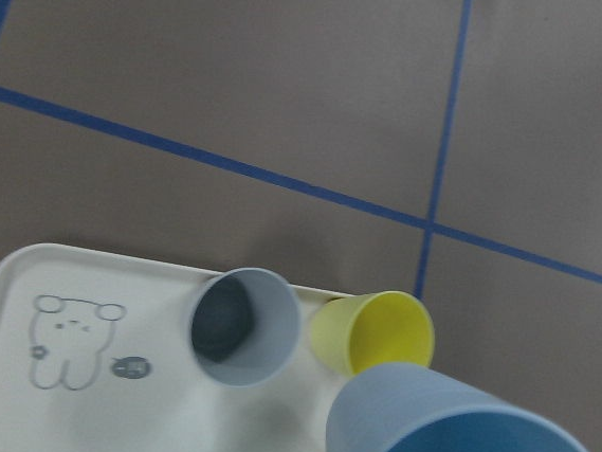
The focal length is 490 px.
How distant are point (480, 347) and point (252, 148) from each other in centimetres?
29.9

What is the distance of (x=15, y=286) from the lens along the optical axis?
330 mm

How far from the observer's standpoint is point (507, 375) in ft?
1.65

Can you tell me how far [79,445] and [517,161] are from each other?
1.610ft

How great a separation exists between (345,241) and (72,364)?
0.24 meters

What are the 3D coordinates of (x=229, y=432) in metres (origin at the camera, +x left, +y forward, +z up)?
(0.056, 0.381, -0.161)

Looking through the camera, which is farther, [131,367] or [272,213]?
[272,213]

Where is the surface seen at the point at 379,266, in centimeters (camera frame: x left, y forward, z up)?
(-7.2, 45.3, -3.7)

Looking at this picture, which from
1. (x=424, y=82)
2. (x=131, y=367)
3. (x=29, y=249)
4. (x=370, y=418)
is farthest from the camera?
(x=424, y=82)

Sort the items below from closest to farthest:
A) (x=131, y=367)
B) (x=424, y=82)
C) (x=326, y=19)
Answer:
(x=131, y=367) < (x=326, y=19) < (x=424, y=82)

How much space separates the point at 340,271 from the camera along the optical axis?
436 mm

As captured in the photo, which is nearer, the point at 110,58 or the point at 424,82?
the point at 110,58

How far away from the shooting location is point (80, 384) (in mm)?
342

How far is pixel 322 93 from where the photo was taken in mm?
446

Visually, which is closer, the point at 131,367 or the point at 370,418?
the point at 370,418

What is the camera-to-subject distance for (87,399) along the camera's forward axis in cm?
34.3

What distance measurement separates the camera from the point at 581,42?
0.60m

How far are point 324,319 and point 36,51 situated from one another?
11.62 inches

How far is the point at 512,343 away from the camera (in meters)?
0.51

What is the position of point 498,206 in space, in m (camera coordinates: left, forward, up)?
(-0.208, 0.520, 0.020)

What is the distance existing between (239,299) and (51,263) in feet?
0.46

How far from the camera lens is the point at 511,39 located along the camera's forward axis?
1.807 feet

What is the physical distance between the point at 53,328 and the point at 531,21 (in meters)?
0.58
